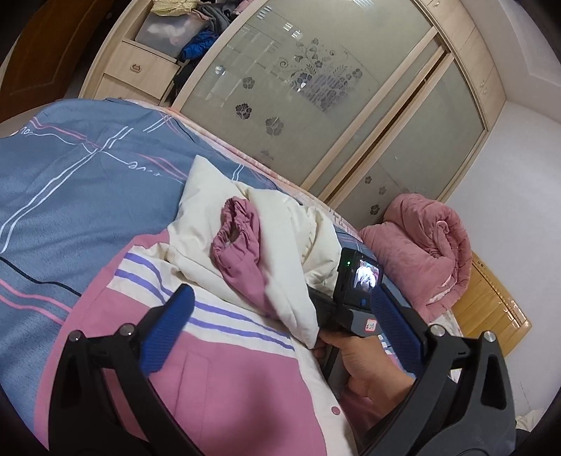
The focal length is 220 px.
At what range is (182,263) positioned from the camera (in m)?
0.21

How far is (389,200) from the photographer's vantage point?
125.5 cm

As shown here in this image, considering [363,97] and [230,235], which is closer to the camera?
[230,235]

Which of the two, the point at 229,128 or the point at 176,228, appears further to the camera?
the point at 229,128

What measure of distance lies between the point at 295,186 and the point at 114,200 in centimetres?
86.4

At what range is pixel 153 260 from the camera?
0.18 meters

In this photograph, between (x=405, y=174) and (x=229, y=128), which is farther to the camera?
(x=405, y=174)

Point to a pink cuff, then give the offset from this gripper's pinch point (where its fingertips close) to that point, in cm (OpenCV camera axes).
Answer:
(238,246), offset (-5.1, -0.7, 12.9)

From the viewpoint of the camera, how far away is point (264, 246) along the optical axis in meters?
0.28

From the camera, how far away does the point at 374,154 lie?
1.06 metres

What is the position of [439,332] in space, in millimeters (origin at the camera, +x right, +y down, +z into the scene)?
(64, 44, 61)

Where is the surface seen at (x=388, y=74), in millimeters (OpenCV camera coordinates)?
(554, -768, 816)

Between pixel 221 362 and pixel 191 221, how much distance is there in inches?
6.69

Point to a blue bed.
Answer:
(70, 182)

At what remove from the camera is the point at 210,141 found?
2.385 feet

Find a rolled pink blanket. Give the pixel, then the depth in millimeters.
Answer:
[421, 253], 828 millimeters

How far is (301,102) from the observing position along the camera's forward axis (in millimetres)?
876

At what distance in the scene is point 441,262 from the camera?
0.78 meters

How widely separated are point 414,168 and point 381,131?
0.35 meters

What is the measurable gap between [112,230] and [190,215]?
105 millimetres

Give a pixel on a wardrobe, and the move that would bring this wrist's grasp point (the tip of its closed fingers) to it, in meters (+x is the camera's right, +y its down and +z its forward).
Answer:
(316, 88), offset (0.160, -0.653, 0.712)
